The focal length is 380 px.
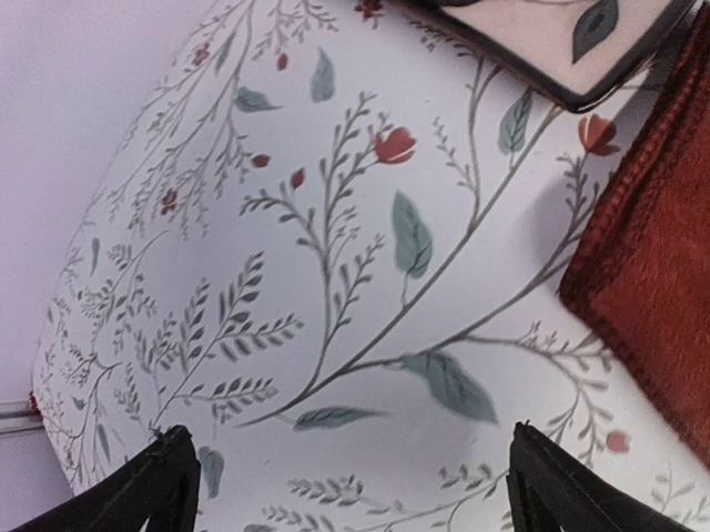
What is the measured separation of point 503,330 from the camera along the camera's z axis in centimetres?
11.4

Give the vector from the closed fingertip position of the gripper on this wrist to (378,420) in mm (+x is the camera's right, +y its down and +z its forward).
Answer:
(9, 6, 35)

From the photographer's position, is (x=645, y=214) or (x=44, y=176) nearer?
(x=645, y=214)

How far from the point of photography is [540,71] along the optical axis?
0.317 feet

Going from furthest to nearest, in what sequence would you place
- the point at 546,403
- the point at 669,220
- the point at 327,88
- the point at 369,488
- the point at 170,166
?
the point at 170,166, the point at 327,88, the point at 369,488, the point at 546,403, the point at 669,220

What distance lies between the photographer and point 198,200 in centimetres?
17.8

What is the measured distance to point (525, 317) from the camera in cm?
11.1

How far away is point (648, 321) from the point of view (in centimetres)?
7.8

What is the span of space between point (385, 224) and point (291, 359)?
6.5 centimetres

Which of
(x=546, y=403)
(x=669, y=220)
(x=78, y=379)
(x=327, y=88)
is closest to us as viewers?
(x=669, y=220)

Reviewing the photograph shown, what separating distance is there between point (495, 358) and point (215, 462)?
141 millimetres

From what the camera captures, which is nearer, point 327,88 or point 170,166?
point 327,88

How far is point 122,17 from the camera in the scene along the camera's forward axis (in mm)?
163

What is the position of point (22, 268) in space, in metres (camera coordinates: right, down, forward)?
(-0.259, 0.006, 0.220)

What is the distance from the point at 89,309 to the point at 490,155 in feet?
0.869

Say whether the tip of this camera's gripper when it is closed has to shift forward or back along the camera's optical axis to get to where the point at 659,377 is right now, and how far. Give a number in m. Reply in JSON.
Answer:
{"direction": "back", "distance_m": 0.017}

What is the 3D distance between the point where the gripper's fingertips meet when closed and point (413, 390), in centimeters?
3.8

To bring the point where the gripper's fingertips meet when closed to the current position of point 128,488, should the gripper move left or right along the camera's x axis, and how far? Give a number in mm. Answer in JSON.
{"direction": "left", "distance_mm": 47}

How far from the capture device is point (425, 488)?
0.388 ft

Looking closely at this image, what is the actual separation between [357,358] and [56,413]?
313mm

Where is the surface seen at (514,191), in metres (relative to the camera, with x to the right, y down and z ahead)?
(0.054, -0.023, 0.116)

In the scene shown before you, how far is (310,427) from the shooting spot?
14.0cm

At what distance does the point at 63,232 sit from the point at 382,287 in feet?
0.838

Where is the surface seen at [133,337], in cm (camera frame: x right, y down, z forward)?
(-12.8, 4.5, 19.4)

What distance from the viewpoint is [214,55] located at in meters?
0.187

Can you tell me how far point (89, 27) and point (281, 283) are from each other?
7.45 inches

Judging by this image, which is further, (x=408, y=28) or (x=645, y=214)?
(x=408, y=28)
